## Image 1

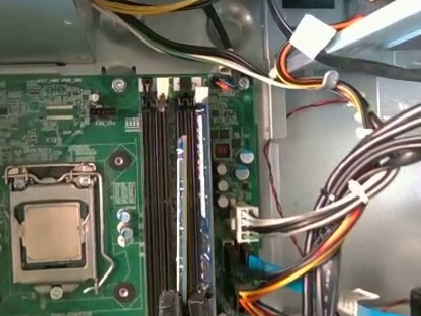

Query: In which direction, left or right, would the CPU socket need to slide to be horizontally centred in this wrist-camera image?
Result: Right.
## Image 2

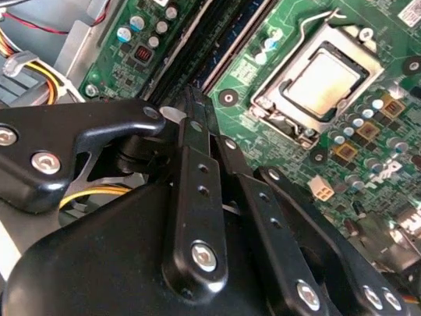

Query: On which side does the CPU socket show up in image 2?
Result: Right.
